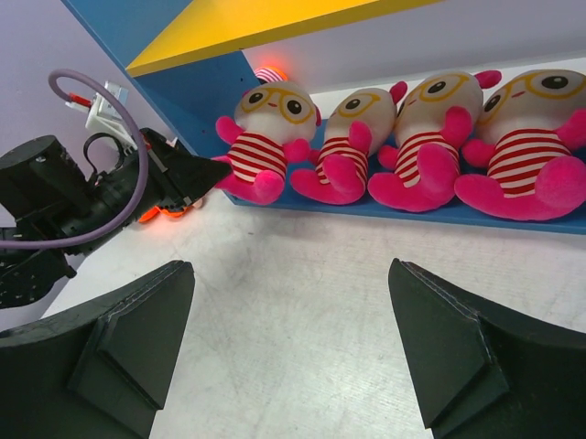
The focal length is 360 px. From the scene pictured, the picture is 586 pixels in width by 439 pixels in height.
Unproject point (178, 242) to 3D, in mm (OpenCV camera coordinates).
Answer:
(-200, 43, 639)

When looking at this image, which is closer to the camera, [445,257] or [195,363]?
[445,257]

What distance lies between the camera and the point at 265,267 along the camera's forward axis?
51.7cm

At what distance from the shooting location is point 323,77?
2.474 ft

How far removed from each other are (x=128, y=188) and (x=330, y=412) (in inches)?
12.13

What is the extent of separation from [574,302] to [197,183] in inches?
16.20

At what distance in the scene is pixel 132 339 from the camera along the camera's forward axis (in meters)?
0.09

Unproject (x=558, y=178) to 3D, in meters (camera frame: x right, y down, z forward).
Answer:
(0.232, -0.034, 0.308)

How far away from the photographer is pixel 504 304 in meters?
0.35

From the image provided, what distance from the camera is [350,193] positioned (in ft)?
1.51

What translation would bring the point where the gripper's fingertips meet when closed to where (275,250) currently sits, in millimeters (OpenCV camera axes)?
(-20, 28, 380)

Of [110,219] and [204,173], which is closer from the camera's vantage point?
[110,219]

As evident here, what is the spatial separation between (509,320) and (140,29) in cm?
51.5

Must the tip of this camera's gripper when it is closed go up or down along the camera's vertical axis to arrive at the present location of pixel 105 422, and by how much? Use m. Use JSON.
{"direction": "down", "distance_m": 0.028}

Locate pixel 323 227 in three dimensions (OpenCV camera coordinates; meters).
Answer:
(0.047, 0.013, 0.516)

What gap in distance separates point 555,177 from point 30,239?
0.48 m

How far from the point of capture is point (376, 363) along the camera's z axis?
0.37 metres

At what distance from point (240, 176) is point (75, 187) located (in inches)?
7.93

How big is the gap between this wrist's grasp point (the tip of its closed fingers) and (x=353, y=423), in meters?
0.27

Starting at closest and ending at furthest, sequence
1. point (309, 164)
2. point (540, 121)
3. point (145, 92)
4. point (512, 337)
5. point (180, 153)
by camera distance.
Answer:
point (512, 337) → point (540, 121) → point (180, 153) → point (145, 92) → point (309, 164)

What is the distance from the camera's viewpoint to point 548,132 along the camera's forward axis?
1.165 ft

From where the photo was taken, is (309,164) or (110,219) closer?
(110,219)

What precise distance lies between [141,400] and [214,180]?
0.38m

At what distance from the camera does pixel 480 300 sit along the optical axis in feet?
0.32

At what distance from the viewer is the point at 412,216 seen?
0.45 metres

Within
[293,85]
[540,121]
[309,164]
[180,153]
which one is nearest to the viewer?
[540,121]

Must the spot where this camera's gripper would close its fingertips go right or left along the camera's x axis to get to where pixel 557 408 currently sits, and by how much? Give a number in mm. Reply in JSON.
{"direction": "right", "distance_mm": 46}
